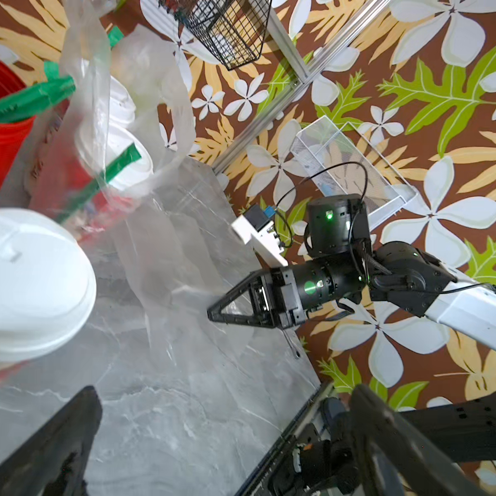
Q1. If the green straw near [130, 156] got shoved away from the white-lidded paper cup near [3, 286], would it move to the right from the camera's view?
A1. yes

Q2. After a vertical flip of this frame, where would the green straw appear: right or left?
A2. left

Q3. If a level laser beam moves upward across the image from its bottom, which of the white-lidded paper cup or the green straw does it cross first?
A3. the white-lidded paper cup

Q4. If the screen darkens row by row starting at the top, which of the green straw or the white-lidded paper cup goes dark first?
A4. the green straw

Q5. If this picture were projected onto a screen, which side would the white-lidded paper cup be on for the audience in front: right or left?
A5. left

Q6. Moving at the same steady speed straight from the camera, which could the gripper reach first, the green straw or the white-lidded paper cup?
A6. the white-lidded paper cup

